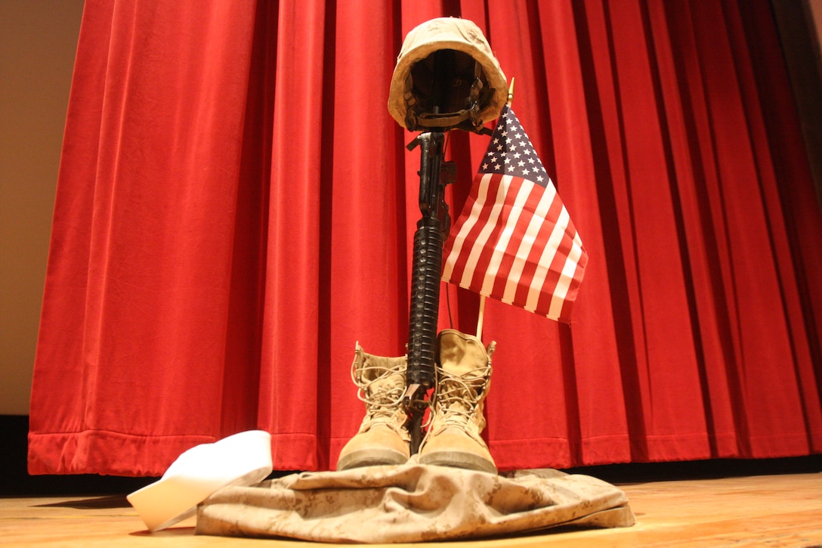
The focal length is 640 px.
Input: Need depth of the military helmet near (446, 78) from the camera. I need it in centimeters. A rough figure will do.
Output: 151 centimeters
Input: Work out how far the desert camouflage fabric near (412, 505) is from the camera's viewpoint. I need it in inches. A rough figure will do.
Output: 39 inches
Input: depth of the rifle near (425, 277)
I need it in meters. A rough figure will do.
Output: 1.32 meters
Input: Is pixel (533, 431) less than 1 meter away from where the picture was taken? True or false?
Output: false
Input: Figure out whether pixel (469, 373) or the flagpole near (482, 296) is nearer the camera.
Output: pixel (469, 373)
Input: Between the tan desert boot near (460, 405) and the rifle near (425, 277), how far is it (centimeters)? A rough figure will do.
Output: 27 centimeters
